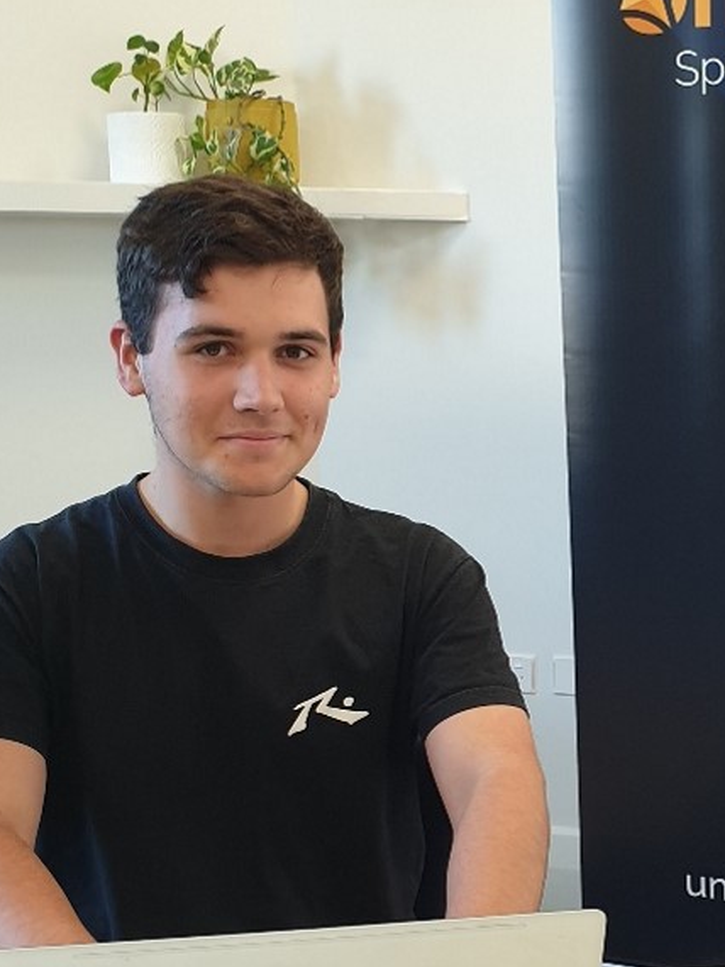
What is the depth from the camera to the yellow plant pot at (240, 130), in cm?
345.7
